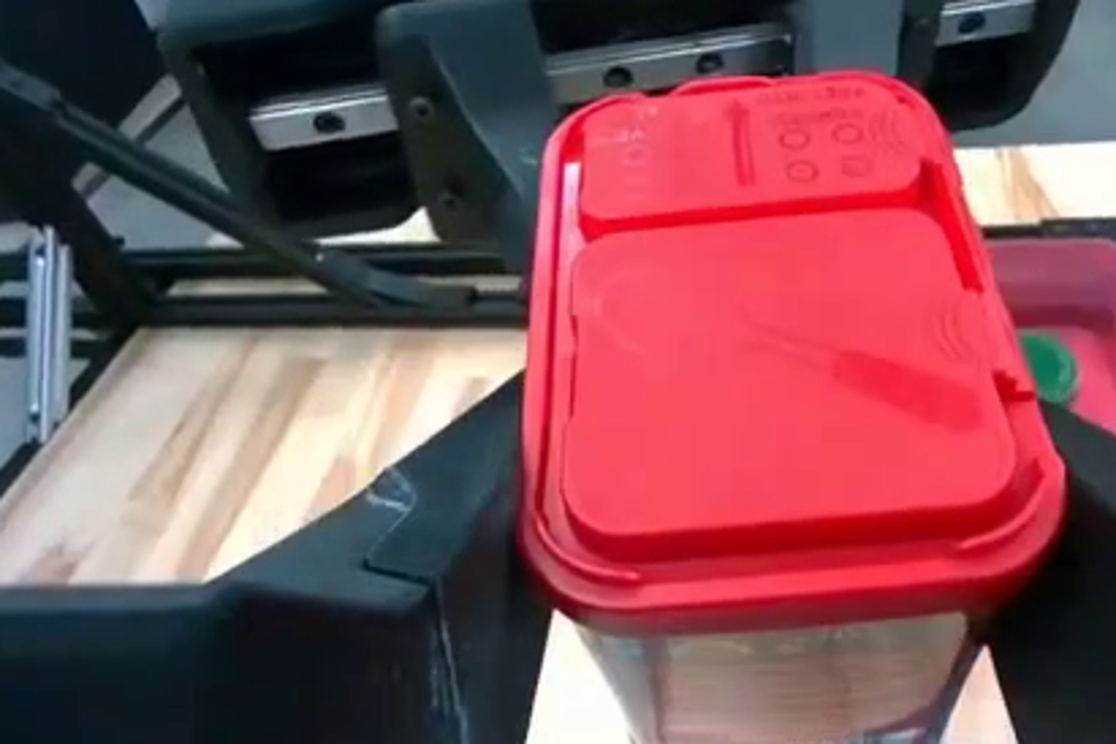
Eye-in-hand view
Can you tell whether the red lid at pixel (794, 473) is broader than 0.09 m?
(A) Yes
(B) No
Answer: (B)
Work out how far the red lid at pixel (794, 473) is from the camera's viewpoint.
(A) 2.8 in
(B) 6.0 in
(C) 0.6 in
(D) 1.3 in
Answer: (A)
